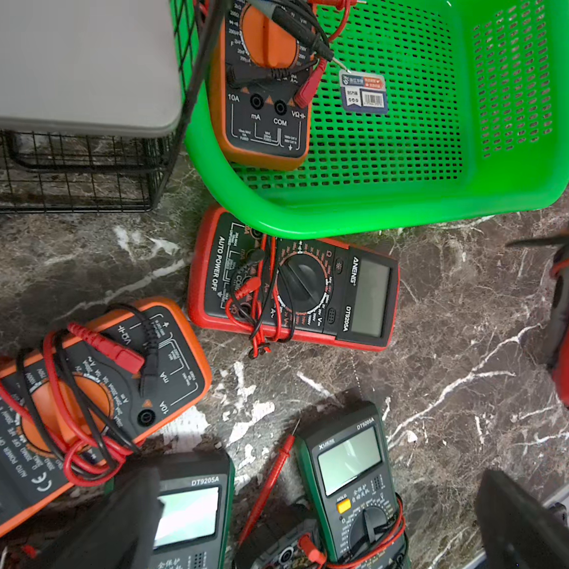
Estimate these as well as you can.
Quick one: is the green-edged multimeter at pixel [340, 445] right or left of the gripper in the frame?
[A] right
[B] left
=> [A] right
Can you tell me if the basket at pixel [470, 148] is right or left of the red multimeter at pixel [337, 283] in this shot?
[A] left
[B] right
=> [B] right
If the robot picked up the basket at pixel [470, 148], which horizontal direction would it need to carry it to reach the sticker at pixel [364, 94]?
[A] right
[B] left
=> [B] left
Considering only vertical motion in the image, which direction moves the gripper away from the basket at pixel [470, 148]?
[A] down
[B] up
=> [A] down
